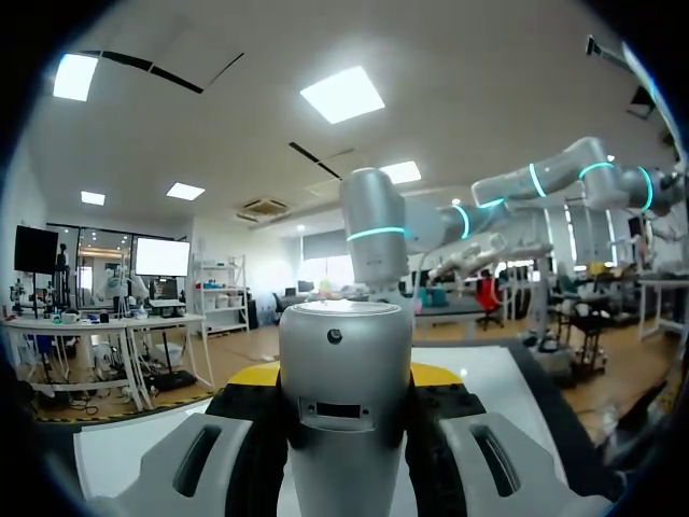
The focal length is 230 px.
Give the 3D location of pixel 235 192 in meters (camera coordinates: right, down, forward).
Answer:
(-1.969, -1.276, 3.422)

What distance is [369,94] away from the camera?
62.52 inches

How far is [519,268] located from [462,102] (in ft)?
12.65

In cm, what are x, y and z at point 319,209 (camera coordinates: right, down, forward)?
(-63.7, -118.3, 460.7)

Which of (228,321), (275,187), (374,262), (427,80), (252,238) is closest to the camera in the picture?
(374,262)

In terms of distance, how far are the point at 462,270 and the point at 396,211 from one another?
1458mm

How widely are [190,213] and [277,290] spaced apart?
3.03m

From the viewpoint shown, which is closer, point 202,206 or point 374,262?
point 374,262

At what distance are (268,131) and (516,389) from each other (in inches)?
107.60

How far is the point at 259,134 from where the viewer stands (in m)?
2.08

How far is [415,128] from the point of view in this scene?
7.064ft

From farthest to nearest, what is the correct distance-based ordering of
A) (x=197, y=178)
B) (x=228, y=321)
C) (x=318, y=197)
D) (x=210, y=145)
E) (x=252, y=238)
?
1. (x=252, y=238)
2. (x=228, y=321)
3. (x=318, y=197)
4. (x=197, y=178)
5. (x=210, y=145)

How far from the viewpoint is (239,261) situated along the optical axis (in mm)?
5093

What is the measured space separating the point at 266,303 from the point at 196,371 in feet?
11.60

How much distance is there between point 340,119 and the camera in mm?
1923

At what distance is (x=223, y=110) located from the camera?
1556 mm

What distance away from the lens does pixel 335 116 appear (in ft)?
6.17

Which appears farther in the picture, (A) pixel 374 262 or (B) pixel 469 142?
(B) pixel 469 142

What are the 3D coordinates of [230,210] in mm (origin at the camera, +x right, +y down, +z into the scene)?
(-2481, -1168, 4202)

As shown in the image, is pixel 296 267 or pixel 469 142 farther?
pixel 296 267

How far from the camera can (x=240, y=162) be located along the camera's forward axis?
2558 millimetres

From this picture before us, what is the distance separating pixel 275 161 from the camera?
105.95 inches

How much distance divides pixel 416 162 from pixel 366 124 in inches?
44.16
